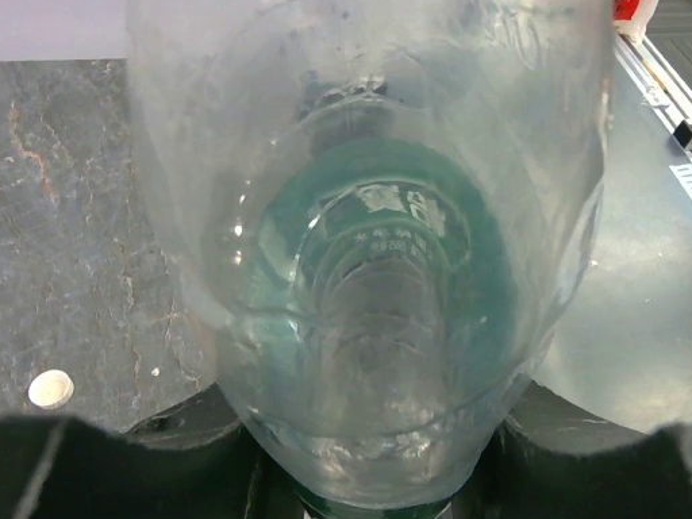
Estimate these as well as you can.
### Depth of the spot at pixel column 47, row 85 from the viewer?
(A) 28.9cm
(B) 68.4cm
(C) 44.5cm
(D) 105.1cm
(B) 68.4cm

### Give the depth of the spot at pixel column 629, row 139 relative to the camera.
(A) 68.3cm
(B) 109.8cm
(A) 68.3cm

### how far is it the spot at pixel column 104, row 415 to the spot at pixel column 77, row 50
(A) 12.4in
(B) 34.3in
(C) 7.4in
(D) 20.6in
(D) 20.6in

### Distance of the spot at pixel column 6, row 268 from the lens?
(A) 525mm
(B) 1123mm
(A) 525mm

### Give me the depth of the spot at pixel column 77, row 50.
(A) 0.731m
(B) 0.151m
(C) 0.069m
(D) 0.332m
(A) 0.731m

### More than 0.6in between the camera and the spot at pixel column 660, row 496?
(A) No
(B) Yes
(B) Yes

